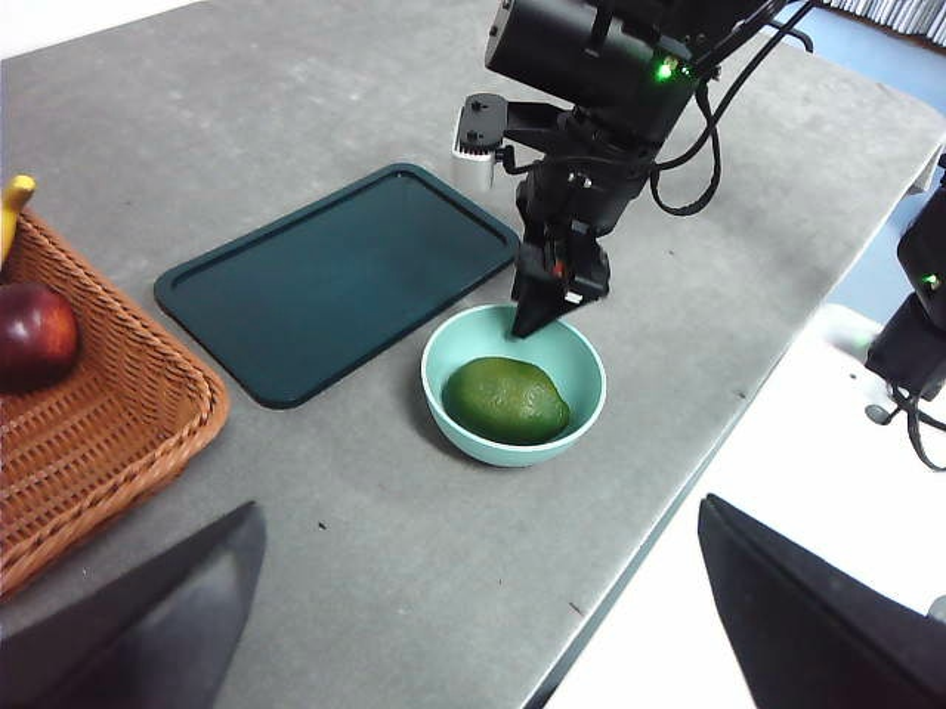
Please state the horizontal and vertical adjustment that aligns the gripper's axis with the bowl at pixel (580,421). right by 0.062 m, down by 0.124 m
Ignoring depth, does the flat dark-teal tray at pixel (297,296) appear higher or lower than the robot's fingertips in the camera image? higher
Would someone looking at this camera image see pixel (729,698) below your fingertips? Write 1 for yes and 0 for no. 1
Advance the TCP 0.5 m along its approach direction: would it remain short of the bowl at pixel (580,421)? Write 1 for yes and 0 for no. 0
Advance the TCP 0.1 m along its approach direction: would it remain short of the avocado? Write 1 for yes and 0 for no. 1
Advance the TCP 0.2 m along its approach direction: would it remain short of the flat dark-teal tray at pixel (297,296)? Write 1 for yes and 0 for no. 1
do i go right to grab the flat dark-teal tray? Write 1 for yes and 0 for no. 0
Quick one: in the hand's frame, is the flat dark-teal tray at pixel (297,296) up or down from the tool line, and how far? down by 0.069 m
